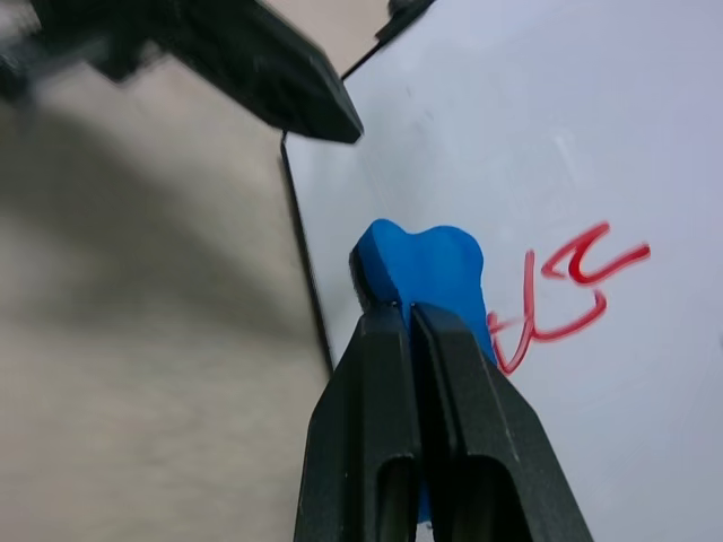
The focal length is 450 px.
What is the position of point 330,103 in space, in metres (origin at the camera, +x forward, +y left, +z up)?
(0.151, 0.009, 0.057)

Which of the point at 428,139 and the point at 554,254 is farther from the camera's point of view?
the point at 428,139

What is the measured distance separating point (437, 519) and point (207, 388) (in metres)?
0.126

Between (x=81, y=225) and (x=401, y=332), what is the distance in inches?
6.05

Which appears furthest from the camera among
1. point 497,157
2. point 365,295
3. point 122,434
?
point 497,157

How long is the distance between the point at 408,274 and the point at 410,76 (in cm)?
15.2

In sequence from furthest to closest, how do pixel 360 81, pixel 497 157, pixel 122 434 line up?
1. pixel 360 81
2. pixel 497 157
3. pixel 122 434

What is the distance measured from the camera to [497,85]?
19.2 centimetres

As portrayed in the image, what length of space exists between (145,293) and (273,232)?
8.8 centimetres

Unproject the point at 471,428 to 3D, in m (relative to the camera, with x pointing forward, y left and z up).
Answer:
(0.061, -0.016, -0.022)

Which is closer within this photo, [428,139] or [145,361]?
[145,361]

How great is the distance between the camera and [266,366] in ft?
0.648

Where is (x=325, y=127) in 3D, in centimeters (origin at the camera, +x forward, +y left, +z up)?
(15.7, 1.0, 5.1)

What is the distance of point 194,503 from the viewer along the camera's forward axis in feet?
0.486

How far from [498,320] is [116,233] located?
15.7 cm

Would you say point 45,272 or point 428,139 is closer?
point 45,272

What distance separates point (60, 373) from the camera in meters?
0.142

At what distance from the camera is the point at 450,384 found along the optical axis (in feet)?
0.219

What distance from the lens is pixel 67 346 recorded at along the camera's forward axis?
147 mm

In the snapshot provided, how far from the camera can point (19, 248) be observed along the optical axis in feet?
0.504

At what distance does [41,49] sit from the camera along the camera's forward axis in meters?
0.135

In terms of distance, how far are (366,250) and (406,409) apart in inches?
2.24

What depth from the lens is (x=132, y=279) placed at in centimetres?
17.7
